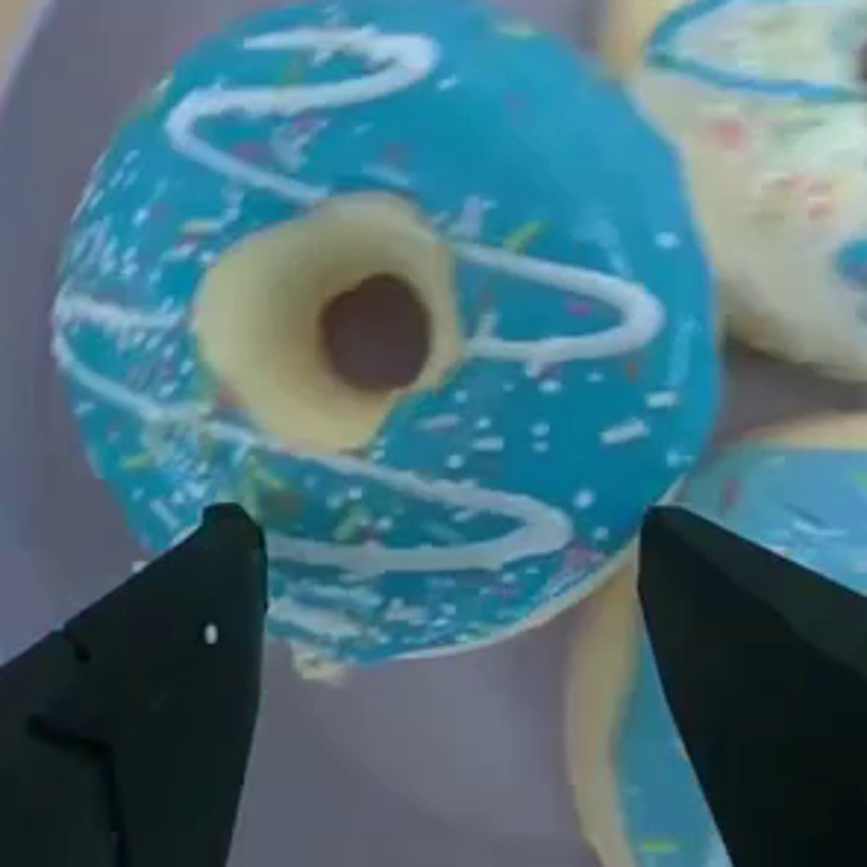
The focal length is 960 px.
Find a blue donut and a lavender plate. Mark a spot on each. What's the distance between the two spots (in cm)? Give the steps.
Blue donut: at (451, 530), depth ≈ 10.3 cm
Lavender plate: at (409, 794), depth ≈ 13.8 cm
Difference in the image plane ≈ 4.4 cm
Depth difference = 13.8 - 10.3 = 3.5 cm
Distance = √(difference in the image plane² + depth difference²) = √(4.4² + 3.5²) = 5.6 cm
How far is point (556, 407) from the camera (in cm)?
10.0
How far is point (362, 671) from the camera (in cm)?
13.9
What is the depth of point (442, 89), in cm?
10.2
